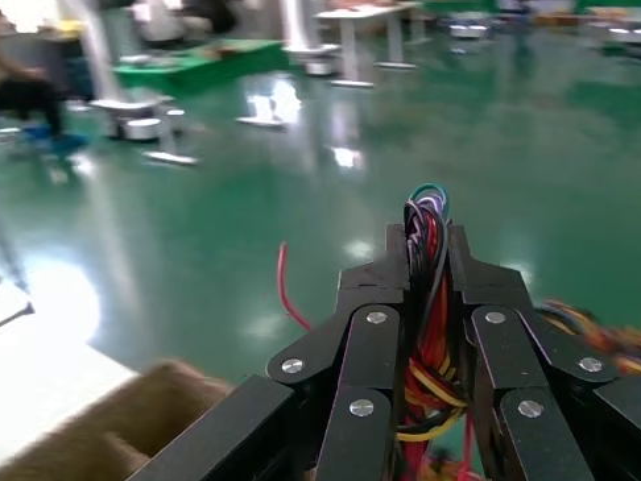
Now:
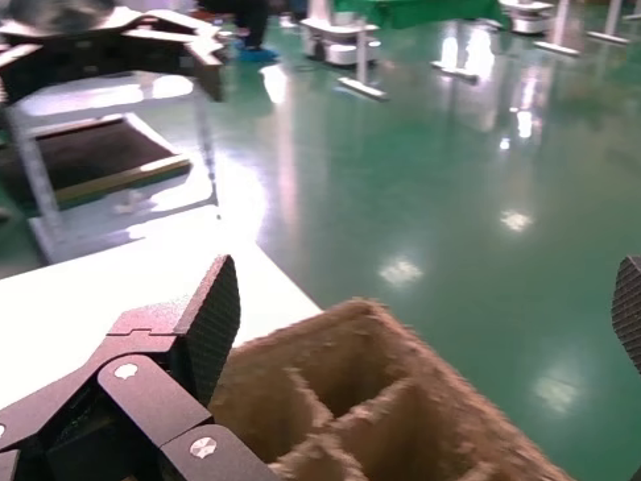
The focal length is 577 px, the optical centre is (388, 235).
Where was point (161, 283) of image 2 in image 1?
out of view
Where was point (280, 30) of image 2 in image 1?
[73, 116]
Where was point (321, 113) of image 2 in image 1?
[136, 192]
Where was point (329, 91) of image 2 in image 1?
[139, 168]
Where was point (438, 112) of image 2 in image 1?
[255, 165]
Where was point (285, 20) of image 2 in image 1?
[75, 104]
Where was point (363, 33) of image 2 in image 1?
[160, 105]
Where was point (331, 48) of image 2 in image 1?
[131, 124]
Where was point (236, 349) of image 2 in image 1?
[52, 433]
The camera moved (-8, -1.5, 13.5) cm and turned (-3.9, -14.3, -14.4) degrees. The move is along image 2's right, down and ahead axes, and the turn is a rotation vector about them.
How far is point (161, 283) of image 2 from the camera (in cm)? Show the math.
Match in image 1: out of view, so can't triangulate
Estimated depth ≈ 100.2 cm
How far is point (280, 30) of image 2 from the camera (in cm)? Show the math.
Match in image 1: (73, 116)
Lens distortion: small
With the camera's turn undone = (73, 116) rotated by (3.9, 14.3, 14.4) degrees = (275, 34)
Shift in x = 275 − 280 = -5 px, too small to triangulate
Estimated depth ≈ 589.7 cm
